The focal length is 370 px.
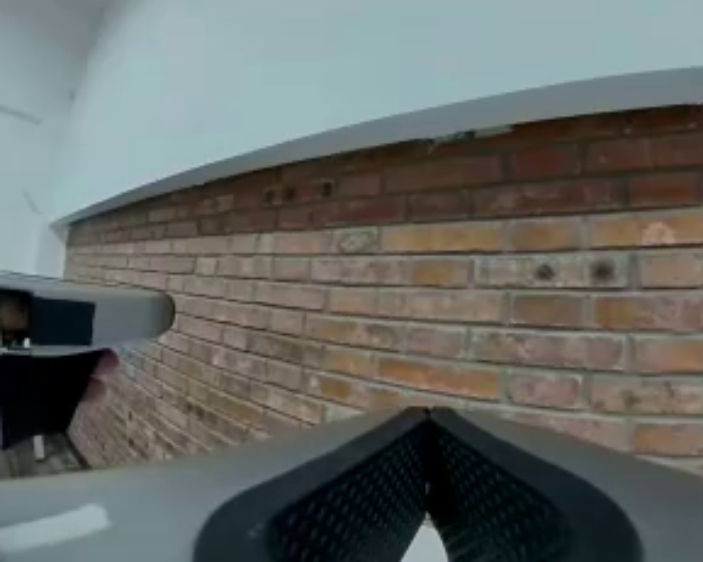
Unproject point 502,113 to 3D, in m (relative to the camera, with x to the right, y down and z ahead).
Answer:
(0.207, -0.238, 0.453)

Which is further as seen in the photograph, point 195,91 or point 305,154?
point 195,91

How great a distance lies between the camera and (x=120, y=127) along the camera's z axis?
1329mm

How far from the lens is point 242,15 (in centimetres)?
82.7

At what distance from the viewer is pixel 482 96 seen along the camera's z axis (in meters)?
0.419

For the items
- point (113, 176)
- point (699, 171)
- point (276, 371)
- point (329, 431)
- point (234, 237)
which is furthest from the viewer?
point (113, 176)

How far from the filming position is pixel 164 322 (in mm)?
199

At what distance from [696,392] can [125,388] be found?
1765 millimetres

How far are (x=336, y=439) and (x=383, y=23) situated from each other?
2.116 feet

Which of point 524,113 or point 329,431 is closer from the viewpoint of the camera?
point 329,431

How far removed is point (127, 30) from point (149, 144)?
117.8 centimetres

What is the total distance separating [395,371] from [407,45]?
1.791ft

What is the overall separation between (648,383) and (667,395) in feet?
0.106

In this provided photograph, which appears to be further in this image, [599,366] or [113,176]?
[113,176]

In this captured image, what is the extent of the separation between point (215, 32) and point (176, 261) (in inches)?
27.53

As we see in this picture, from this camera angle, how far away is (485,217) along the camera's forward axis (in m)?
0.551

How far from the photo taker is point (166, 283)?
1212 millimetres

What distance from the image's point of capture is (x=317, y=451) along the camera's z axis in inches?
3.53

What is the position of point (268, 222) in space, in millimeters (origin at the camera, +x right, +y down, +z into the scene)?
(-201, -138, 887)

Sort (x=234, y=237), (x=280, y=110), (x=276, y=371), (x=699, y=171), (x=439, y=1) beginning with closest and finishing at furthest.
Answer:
1. (x=699, y=171)
2. (x=439, y=1)
3. (x=280, y=110)
4. (x=276, y=371)
5. (x=234, y=237)

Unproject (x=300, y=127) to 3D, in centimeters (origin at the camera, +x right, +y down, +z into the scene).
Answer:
(-9.8, -27.0, 62.9)

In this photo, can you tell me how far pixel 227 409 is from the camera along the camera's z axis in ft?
3.137

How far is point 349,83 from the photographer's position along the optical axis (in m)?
0.565
